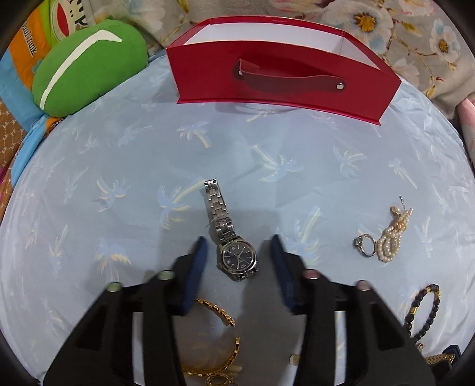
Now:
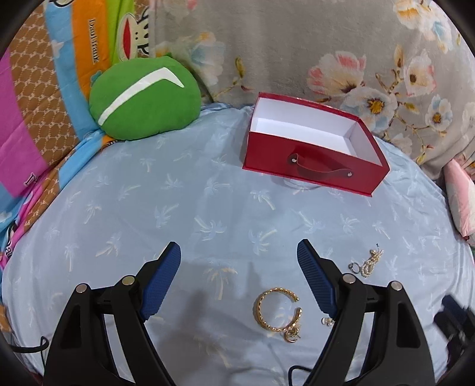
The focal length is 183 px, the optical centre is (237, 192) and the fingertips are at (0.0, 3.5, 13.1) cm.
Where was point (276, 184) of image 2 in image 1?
[222, 112]
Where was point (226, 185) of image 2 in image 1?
[147, 128]
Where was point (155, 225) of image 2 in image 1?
[63, 201]
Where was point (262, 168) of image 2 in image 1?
[203, 96]
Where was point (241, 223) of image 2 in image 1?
[154, 176]
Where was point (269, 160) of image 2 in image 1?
[208, 81]
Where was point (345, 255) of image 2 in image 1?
[347, 220]
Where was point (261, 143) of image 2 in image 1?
[187, 58]
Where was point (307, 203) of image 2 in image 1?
[271, 132]
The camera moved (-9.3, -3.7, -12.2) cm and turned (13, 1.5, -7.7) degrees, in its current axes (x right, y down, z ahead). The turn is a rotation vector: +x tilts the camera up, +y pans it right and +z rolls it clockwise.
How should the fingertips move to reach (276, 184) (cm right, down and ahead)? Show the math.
Match in image 1: (222, 112)
Lens distortion: small
Corrected for the turn = (222, 112) rotated by (-13, -1.5, 7.7) degrees = (226, 156)
Parallax in x = 226 - 276 = -50 px
Pixels from centre = 226 - 237 = -11 px
Depth = (focal length * move right - pixels from centre * move ahead) / parallax = (183 * (-9.3) - (-11) * (-12.2)) / (-50) = (-1701.9 - 134.2) / (-50) = -1836.1 / (-50) = 36.7 cm
Right of the camera ≈ 8.0 cm
Down from the camera ≈ -1.7 cm
Offset = (right, down, depth) - fingertips = (8.0, -1.7, 36.7) - (0.0, 3.5, 13.1) = (8.0, -5.2, 23.6) cm
Between the fingers? no
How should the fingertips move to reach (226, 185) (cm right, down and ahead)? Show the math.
Match in image 1: (147, 128)
Lens distortion: too large to triangulate
Depth ≈ 34.2 cm
Right of the camera = (x - centre x) * depth / focal length = (226 - 237) * 34.2 / 183 = -2.1 cm
Down from the camera = (y - centre y) * depth / focal length = (185 - 192) * 34.2 / 183 = -1.3 cm
Offset = (right, down, depth) - fingertips = (-2.1, -1.3, 34.2) - (0.0, 3.5, 13.1) = (-2.1, -4.8, 21.1) cm
Between the fingers? no
